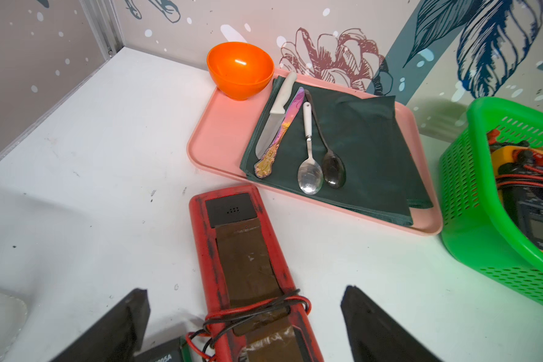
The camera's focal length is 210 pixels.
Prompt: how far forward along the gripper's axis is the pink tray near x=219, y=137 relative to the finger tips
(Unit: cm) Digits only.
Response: 25.9

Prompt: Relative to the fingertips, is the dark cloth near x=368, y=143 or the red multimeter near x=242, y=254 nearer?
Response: red multimeter

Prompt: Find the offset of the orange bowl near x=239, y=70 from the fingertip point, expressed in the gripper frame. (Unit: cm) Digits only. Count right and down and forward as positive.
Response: -1.3, -8.5, +35.6

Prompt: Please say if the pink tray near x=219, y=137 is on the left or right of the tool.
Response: left

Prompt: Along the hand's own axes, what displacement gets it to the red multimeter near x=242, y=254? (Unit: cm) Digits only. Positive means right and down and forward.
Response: -0.4, +6.9, +9.1

